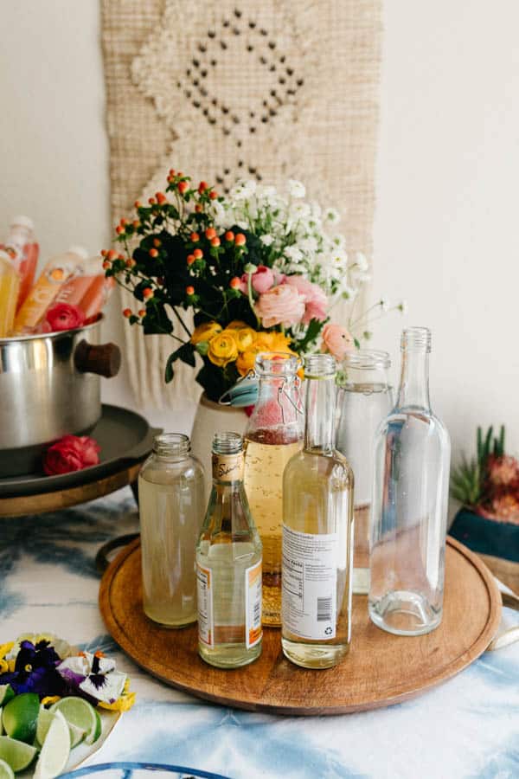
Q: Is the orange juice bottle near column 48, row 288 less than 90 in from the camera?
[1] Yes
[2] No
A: [1] Yes
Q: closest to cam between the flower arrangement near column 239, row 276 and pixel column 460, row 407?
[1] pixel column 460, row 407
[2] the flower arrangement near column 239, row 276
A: [2] the flower arrangement near column 239, row 276
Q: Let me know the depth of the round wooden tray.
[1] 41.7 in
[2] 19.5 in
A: [1] 41.7 in
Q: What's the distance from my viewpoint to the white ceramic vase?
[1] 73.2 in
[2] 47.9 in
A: [2] 47.9 in
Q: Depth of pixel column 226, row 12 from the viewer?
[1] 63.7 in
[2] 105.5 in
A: [1] 63.7 in
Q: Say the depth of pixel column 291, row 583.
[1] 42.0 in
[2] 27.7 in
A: [1] 42.0 in
